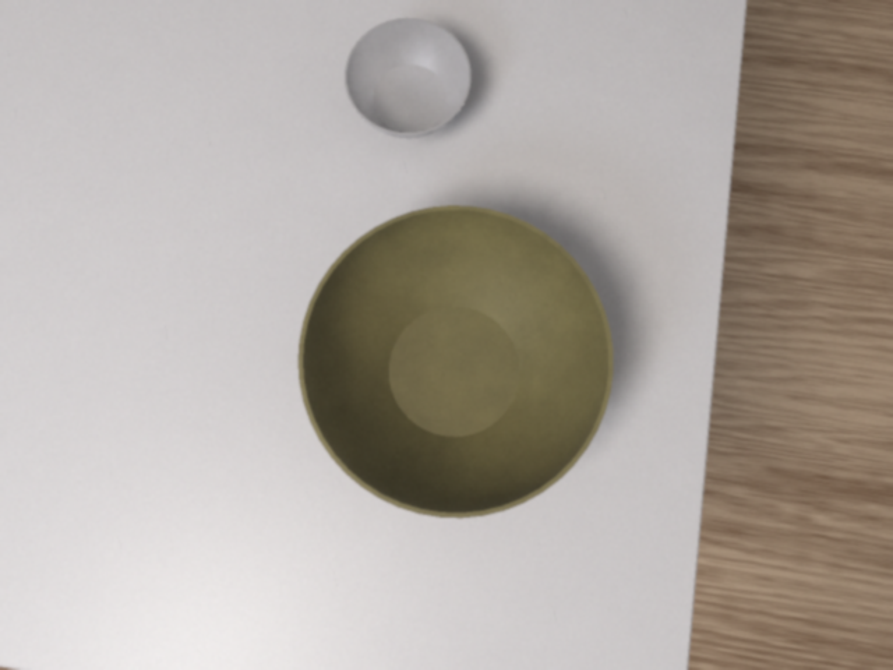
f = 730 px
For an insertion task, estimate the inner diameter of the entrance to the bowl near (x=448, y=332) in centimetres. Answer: 20.8 cm
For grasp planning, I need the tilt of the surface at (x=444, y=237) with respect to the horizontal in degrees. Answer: 62 degrees
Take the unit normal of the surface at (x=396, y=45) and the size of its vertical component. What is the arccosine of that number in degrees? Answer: 61 degrees
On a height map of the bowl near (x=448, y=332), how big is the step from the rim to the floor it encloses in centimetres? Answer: 8.1 cm
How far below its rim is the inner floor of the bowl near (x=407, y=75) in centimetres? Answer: 3.7 cm
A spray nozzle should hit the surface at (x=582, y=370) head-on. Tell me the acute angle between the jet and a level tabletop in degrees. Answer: 30 degrees
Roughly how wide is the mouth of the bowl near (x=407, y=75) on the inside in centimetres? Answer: 9.7 cm
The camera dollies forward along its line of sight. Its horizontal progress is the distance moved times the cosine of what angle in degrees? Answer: 80 degrees
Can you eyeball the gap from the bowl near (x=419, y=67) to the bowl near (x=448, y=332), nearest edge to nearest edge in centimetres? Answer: 8.3 cm
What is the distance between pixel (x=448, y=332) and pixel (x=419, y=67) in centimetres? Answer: 23.0 cm
